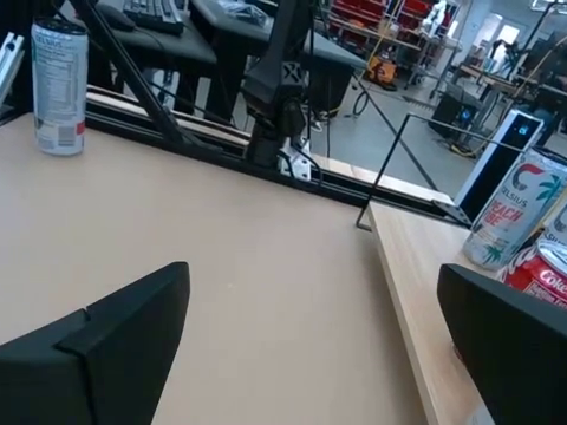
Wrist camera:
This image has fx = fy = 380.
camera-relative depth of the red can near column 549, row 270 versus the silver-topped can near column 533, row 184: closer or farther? closer
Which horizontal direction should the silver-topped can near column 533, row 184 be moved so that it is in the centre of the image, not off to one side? left
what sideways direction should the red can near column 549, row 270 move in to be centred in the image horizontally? left
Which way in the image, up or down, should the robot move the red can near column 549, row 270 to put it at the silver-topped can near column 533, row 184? up
